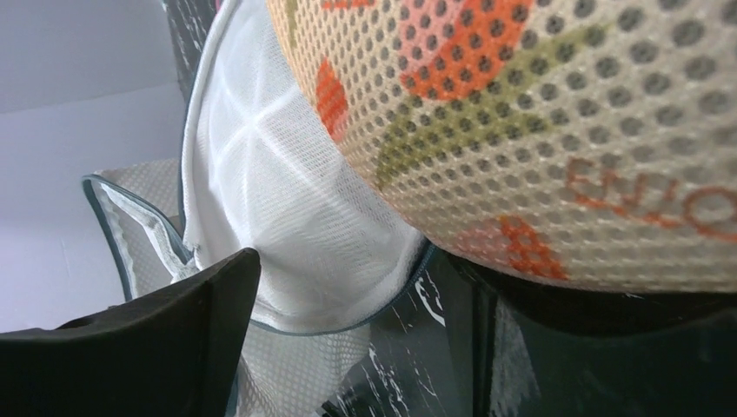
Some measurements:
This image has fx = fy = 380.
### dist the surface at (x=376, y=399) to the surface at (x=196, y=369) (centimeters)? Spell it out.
Twenty-seven centimetres.

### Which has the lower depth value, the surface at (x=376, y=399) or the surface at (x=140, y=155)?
The surface at (x=376, y=399).

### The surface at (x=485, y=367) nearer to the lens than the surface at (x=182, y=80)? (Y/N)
Y.

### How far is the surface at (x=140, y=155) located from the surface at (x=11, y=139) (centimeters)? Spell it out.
Twenty-three centimetres.

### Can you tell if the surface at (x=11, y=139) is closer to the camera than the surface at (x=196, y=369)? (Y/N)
N.

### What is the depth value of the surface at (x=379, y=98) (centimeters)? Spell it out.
Seven centimetres.

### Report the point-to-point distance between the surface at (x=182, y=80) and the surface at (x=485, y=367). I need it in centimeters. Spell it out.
Eighty-seven centimetres.

